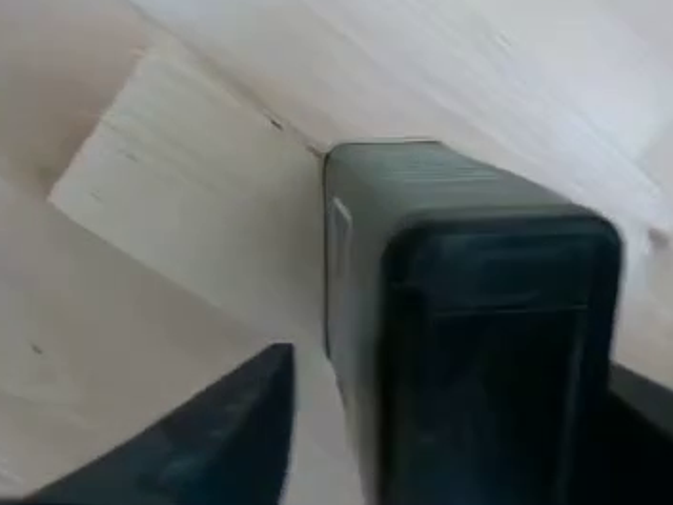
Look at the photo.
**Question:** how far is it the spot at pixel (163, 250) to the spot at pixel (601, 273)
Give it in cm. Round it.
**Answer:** 11 centimeters

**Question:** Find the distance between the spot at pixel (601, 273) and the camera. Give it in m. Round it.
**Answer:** 0.07 meters

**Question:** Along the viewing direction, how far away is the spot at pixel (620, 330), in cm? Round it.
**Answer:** 17 centimeters

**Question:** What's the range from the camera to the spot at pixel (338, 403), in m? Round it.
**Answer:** 0.17 meters

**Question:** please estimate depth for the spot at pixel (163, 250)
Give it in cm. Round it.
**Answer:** 15 centimeters

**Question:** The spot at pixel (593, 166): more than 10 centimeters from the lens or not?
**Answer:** Yep

